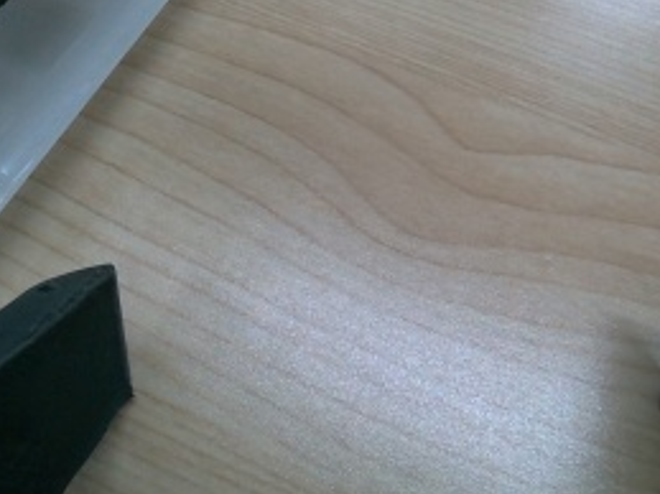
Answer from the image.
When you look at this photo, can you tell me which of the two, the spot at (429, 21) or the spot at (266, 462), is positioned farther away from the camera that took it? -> the spot at (429, 21)
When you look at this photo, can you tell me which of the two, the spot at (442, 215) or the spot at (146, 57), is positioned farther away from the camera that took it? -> the spot at (146, 57)
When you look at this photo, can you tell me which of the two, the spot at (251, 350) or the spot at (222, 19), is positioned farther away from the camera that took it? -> the spot at (222, 19)
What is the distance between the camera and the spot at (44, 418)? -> 2.8 in
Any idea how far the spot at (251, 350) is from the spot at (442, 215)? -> 2.2 in
